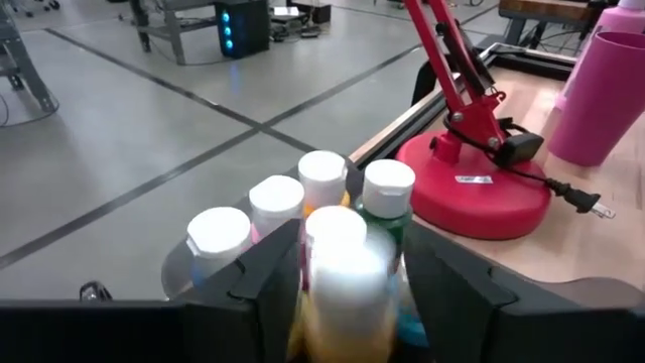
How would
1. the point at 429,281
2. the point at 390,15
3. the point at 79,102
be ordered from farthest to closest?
the point at 390,15, the point at 79,102, the point at 429,281

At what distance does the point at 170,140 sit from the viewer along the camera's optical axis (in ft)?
6.555

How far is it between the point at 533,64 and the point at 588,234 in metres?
0.449

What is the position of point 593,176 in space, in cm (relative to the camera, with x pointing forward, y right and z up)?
(36.0, 30.0, 0.8)

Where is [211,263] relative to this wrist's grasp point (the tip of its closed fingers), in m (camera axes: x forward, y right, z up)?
(0.022, -0.056, -0.013)

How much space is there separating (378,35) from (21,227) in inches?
151.18

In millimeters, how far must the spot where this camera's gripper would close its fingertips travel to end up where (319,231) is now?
32

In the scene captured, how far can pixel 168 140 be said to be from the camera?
1997mm

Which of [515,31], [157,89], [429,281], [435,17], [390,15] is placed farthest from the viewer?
[390,15]

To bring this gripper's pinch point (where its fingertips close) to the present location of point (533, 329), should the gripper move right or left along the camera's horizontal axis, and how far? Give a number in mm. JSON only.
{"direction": "right", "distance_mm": 21}

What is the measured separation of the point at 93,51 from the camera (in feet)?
10.590

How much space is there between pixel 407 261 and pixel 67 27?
5.148m

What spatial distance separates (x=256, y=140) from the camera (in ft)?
6.643

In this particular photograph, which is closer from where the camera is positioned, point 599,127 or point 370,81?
point 599,127

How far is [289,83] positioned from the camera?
274.6 cm

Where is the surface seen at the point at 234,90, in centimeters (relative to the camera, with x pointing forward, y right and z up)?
(261.6, -72.5, 75.4)

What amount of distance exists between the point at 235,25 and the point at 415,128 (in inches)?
121.08

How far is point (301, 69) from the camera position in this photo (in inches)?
119.35

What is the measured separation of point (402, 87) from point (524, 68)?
2.232 metres

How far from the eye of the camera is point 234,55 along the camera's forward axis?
123.68 inches

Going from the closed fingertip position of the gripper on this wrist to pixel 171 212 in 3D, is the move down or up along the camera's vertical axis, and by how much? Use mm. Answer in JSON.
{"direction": "down", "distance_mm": 111}

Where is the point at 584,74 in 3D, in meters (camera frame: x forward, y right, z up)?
(0.343, 0.276, 0.117)

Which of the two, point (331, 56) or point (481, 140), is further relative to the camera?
point (331, 56)

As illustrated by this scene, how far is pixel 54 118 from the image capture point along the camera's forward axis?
2.155 m

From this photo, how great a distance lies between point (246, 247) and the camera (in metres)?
0.139

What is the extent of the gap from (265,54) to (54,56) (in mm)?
1998
